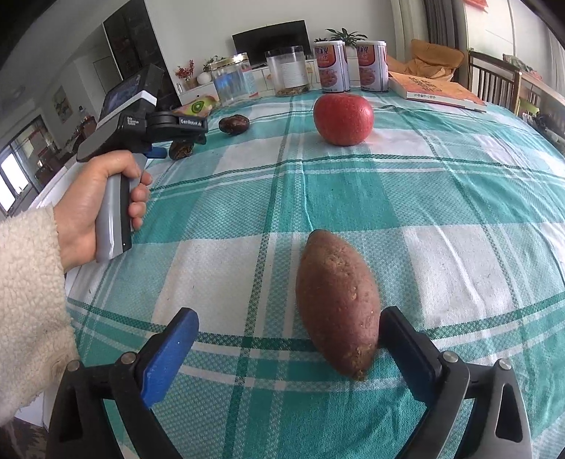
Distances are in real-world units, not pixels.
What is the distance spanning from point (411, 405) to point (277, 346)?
78 millimetres

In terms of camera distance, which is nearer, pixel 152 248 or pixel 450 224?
pixel 450 224

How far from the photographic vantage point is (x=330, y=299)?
0.287 feet

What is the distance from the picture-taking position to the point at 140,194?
0.192 meters

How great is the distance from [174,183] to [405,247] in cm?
26.5

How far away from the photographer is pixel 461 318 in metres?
0.091

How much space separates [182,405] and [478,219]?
0.248 metres

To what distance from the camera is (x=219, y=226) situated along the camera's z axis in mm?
187

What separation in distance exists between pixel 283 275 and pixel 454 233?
129 millimetres

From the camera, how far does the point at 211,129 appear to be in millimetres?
384

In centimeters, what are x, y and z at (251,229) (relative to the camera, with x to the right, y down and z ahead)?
(-2.4, 0.0, 17.5)

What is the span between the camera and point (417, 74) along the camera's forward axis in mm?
1299

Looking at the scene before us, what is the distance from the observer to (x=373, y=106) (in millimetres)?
323

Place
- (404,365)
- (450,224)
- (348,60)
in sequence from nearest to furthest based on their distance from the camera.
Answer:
(404,365) → (450,224) → (348,60)

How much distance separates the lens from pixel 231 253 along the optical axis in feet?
0.531

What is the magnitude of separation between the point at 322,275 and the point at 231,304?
0.067 metres

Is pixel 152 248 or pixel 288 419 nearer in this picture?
pixel 288 419

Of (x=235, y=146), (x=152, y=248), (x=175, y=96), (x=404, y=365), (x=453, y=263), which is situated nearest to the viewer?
(x=404, y=365)

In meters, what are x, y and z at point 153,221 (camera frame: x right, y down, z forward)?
(-0.140, -0.011, 0.217)

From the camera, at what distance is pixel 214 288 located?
14.3 cm

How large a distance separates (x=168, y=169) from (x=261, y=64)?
9.045 feet

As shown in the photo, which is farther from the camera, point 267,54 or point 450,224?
point 267,54

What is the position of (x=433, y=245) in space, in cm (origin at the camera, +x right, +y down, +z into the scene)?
(10.3, 0.9, 12.9)
